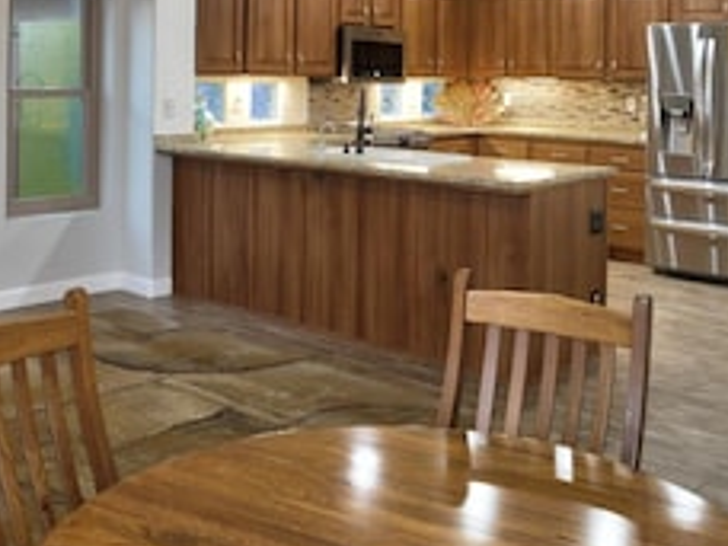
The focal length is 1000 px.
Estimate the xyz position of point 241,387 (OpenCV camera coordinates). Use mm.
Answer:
(-569, 504, 4617)

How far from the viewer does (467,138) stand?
8582 millimetres

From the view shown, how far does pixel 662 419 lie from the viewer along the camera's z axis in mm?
4384

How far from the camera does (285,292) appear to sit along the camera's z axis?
19.0 ft

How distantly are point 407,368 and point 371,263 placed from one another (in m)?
0.62

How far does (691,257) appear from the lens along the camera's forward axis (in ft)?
24.4

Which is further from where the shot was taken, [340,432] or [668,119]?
[668,119]

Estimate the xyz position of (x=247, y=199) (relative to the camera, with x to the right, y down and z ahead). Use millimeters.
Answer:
(-704, -452, 5915)

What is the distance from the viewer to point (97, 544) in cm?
143

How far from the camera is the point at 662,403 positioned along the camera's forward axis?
15.1 ft

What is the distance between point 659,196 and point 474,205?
3.09 m

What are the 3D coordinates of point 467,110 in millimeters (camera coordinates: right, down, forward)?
(971, -1572, 9452)

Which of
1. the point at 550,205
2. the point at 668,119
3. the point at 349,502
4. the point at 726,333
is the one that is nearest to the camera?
the point at 349,502

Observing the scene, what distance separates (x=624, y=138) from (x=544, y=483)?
6.80 meters

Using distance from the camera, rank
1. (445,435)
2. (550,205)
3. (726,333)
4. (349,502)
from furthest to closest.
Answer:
(726,333)
(550,205)
(445,435)
(349,502)

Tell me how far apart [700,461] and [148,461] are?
2041 millimetres

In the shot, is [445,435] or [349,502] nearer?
[349,502]

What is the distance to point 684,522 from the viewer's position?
1577 millimetres

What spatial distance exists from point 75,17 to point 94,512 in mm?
5102

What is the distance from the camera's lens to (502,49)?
873 cm

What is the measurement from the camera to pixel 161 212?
248 inches

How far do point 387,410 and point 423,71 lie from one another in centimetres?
474
